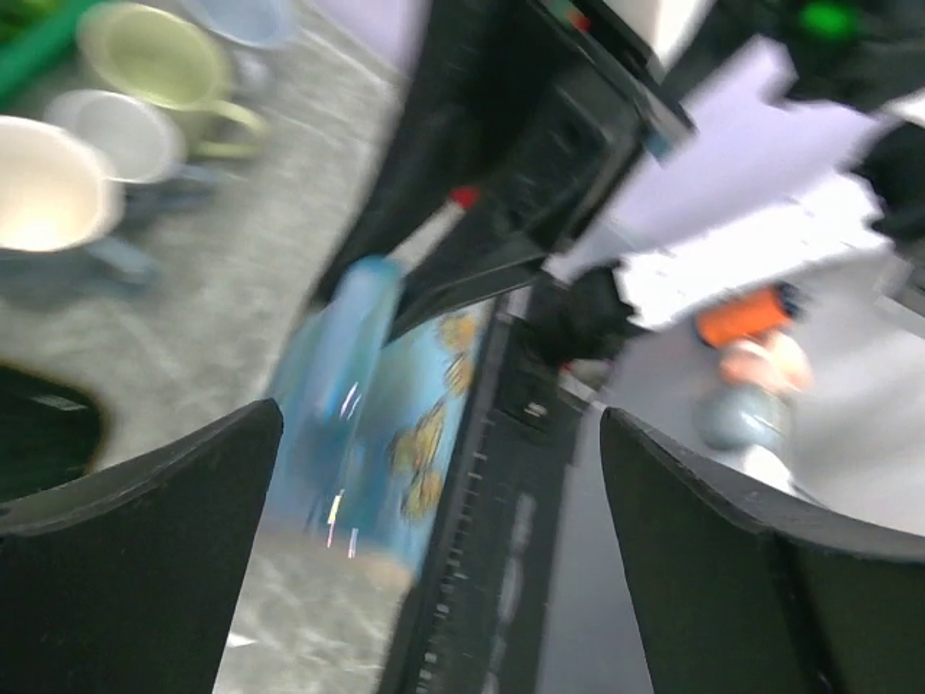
TCP approach distance the mug located at <146, 54>:
36.2 centimeters
range to the handle located at <133, 266>:
33.5 centimeters
